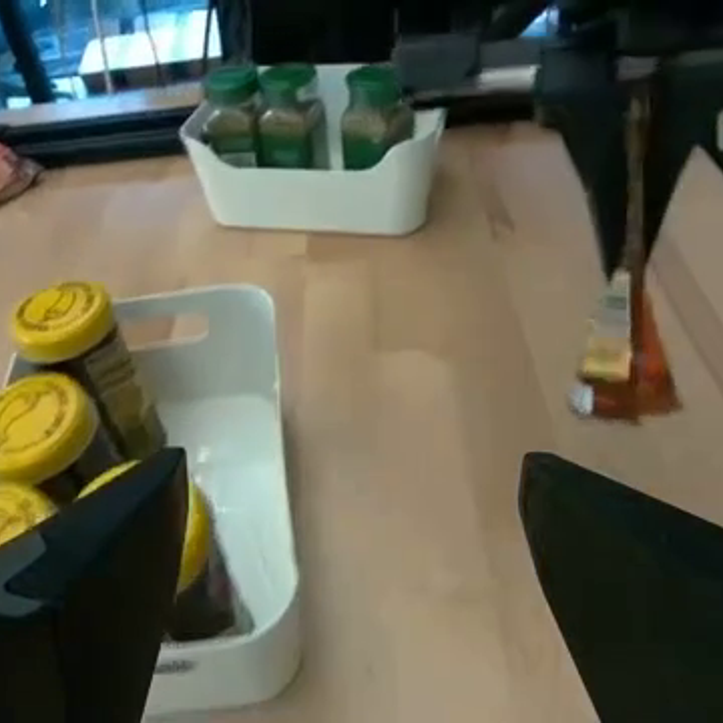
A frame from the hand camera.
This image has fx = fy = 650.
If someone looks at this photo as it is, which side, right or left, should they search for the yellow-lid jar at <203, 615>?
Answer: left
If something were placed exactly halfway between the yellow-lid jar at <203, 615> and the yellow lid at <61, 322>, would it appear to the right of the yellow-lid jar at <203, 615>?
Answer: no
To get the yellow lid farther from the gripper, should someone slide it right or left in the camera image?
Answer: left
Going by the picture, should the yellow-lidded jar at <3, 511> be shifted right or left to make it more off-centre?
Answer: left
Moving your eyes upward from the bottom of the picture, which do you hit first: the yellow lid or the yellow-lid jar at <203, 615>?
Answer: the yellow-lid jar
